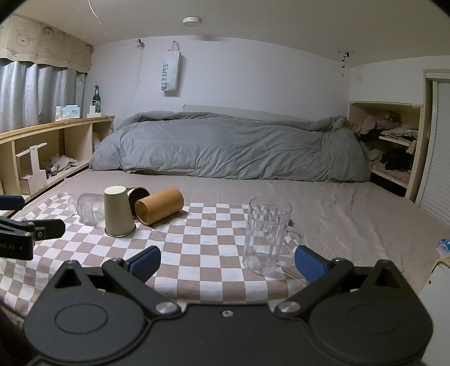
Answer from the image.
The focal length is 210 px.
the tan cylindrical cup seen at (159, 205) width estimate	0.068 metres
measured depth of the checked cloth	0.455 metres
the tan cylindrical cup seen at (159, 205) estimated length	0.132 metres
est. distance the cream cup seen at (117, 211) to the tan cylindrical cup seen at (159, 205)	0.106 metres
the dark-lined cup seen at (138, 194) vs the cream cup seen at (117, 211) closest	The cream cup
